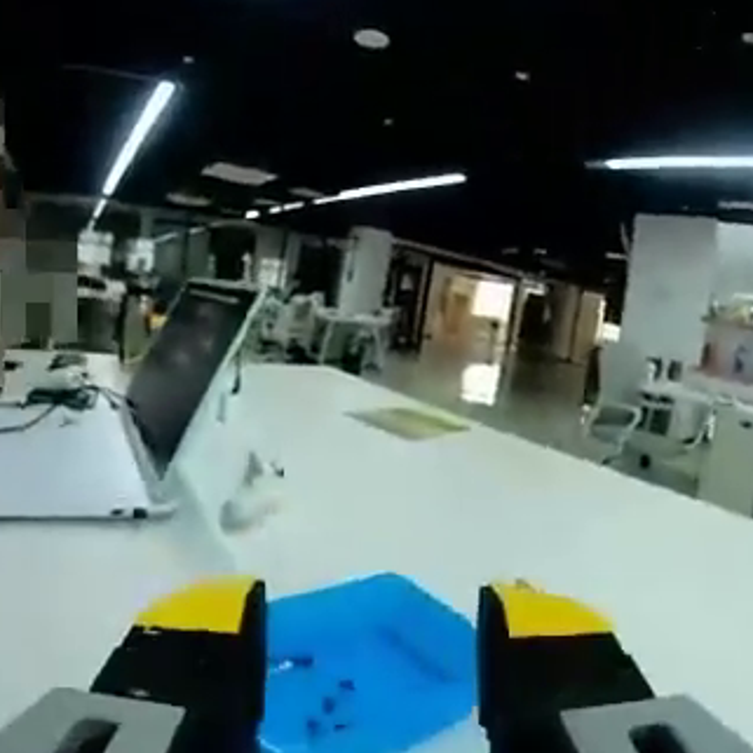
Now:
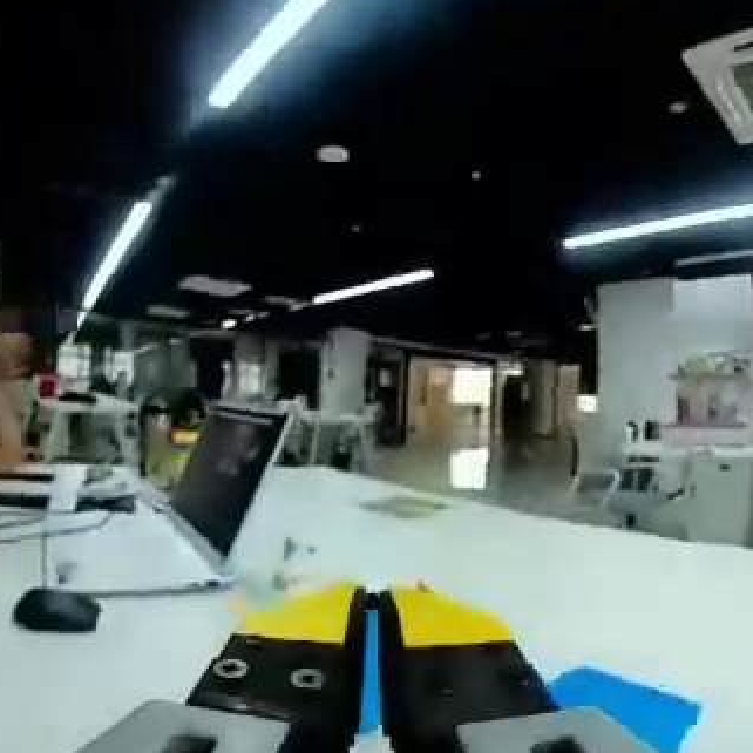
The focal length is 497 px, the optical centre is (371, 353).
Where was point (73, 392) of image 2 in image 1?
[87, 279]
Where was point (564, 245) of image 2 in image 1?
[607, 165]
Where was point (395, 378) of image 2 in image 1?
[416, 284]
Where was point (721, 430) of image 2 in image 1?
[745, 385]
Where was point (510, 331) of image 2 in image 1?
[537, 249]
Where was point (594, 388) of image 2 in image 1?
[619, 318]
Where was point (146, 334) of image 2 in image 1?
[166, 222]
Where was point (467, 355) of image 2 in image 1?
[492, 268]
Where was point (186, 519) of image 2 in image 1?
[135, 421]
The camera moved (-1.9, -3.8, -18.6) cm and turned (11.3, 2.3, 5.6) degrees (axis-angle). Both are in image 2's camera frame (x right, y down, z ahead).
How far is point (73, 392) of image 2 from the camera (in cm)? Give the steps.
Match in image 1: (87, 279)
Lens distortion: too large to triangulate
Depth: about 474.7 cm
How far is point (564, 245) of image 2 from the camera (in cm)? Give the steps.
Match in image 1: (607, 165)
Lens distortion: too large to triangulate
Depth: about 413.3 cm
